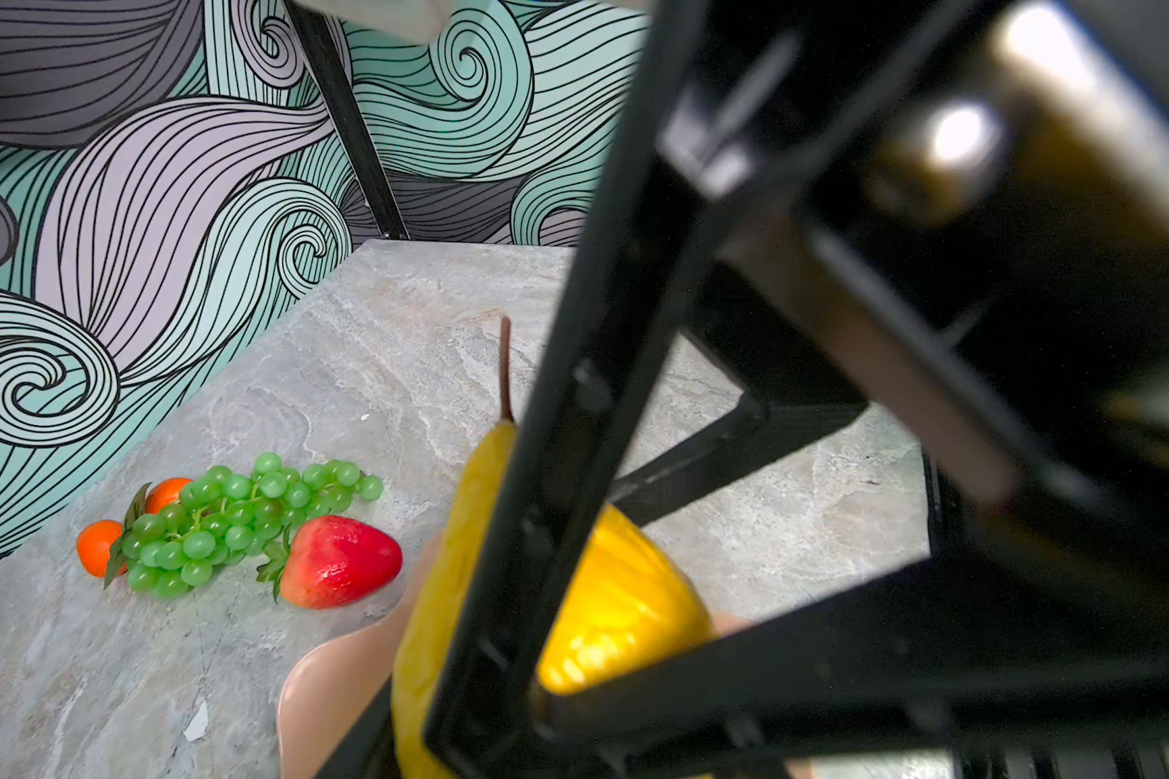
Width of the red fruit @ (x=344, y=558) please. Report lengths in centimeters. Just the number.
6.5
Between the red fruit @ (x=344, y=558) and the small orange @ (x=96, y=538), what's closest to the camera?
red fruit
